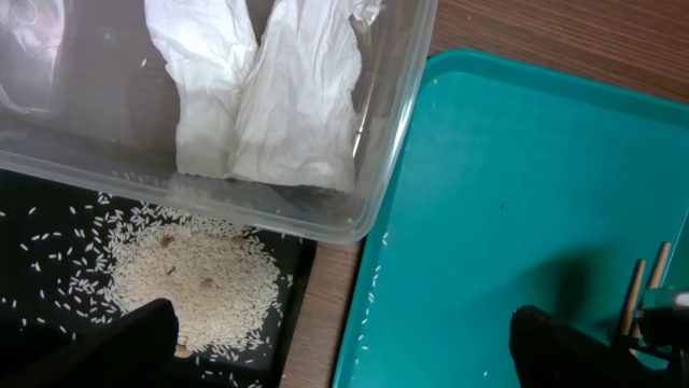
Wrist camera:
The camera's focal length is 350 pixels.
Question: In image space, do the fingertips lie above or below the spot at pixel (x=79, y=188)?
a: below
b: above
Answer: a

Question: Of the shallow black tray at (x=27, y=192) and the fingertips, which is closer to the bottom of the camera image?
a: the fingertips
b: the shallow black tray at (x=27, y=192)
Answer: a

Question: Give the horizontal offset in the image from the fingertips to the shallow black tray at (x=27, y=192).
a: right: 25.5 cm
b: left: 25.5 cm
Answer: b

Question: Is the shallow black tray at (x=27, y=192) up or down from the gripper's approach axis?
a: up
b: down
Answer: b

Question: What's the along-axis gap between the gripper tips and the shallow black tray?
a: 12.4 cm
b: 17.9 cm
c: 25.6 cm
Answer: b

